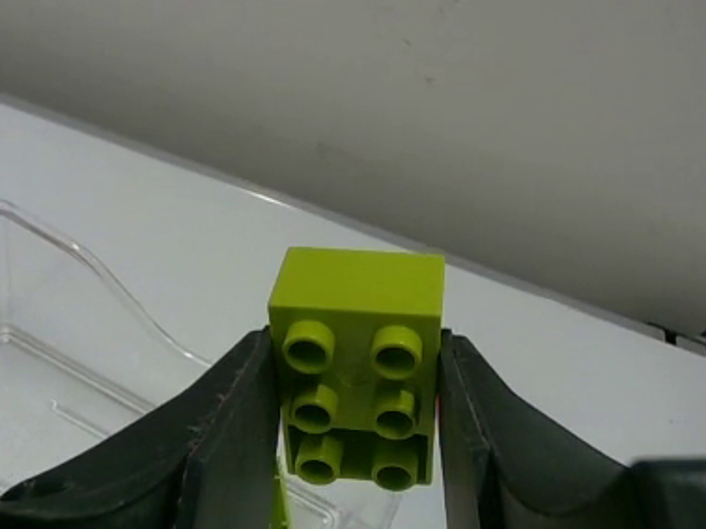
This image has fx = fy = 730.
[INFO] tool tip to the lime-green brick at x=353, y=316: 1.8 cm.
